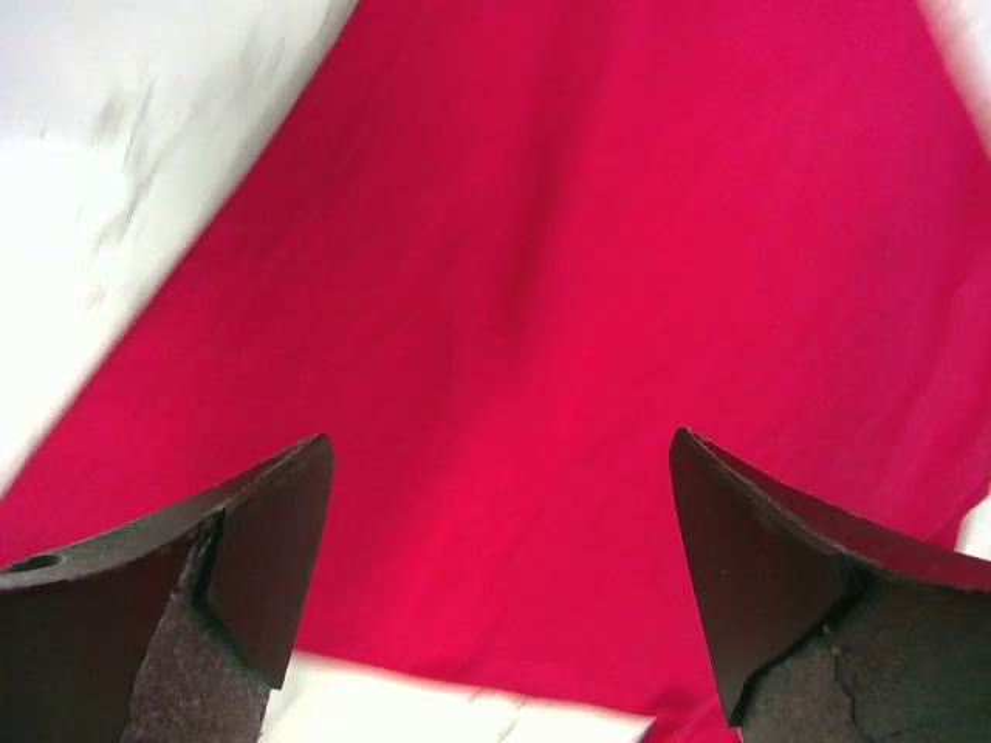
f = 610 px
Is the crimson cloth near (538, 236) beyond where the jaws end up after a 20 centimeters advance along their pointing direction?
No.
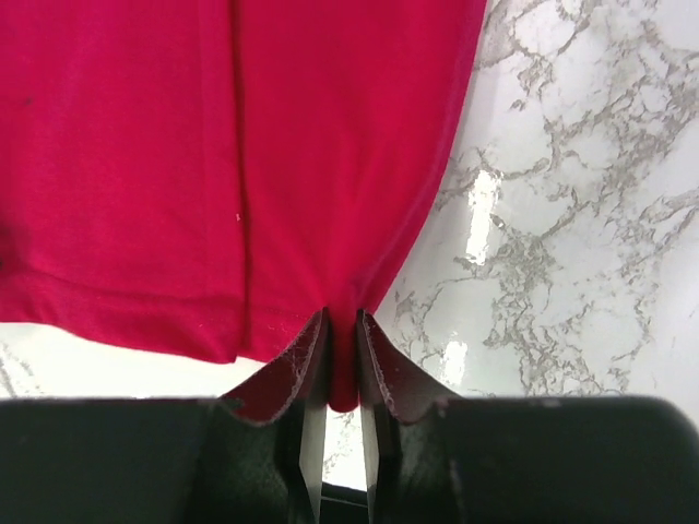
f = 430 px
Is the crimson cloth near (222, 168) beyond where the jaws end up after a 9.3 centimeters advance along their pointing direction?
No.
